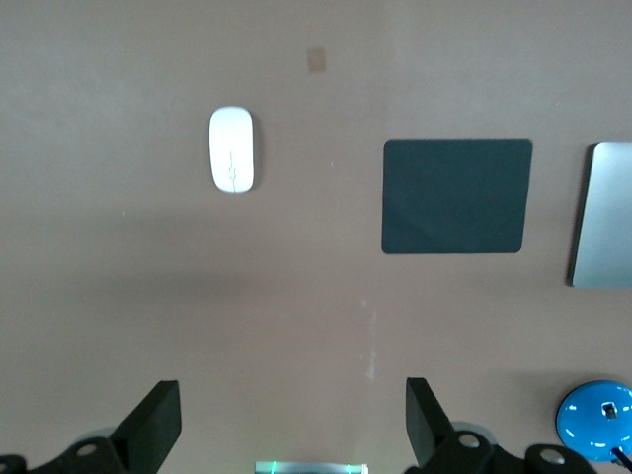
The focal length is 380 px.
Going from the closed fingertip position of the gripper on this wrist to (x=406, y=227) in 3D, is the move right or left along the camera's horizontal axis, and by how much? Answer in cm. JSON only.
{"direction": "right", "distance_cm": 13.6}

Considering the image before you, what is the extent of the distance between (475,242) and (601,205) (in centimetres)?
18.3

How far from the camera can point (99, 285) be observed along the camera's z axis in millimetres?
580

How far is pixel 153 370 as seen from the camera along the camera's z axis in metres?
0.616

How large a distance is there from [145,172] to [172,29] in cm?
19.1

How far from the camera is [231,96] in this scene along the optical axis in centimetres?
51.2

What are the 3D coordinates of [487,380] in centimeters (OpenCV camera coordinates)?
(27.3, 22.6, 61.7)

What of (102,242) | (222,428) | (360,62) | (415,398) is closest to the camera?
(415,398)

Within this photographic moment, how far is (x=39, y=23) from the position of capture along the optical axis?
1.607 feet

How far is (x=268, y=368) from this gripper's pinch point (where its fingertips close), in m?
0.477

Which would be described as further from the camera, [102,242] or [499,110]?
[102,242]

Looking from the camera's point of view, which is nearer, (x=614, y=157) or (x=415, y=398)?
(x=415, y=398)

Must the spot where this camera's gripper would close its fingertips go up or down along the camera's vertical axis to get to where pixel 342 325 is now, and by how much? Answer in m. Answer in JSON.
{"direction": "down", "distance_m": 0.068}

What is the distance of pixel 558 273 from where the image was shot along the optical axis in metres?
0.570

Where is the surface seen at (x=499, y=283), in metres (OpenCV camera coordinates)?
(0.272, 0.064, 0.575)

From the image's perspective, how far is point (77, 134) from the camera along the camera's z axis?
52.5 centimetres

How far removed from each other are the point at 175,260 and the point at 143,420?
47.7cm

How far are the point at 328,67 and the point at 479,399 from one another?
0.563m

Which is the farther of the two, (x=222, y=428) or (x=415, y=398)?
(x=222, y=428)

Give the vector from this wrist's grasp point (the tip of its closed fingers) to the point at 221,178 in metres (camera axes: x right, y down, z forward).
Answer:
(-0.125, -0.150, 0.366)

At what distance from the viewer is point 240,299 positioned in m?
0.584

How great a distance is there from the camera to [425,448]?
12.1 centimetres

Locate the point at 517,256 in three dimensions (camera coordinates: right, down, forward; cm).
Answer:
(29.5, 2.2, 56.4)

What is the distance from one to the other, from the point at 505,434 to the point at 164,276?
0.617 m

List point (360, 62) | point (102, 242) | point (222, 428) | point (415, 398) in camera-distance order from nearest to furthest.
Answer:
point (415, 398)
point (360, 62)
point (102, 242)
point (222, 428)

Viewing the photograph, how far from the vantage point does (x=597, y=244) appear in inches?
21.83

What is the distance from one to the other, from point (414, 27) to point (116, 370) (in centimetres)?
67.5
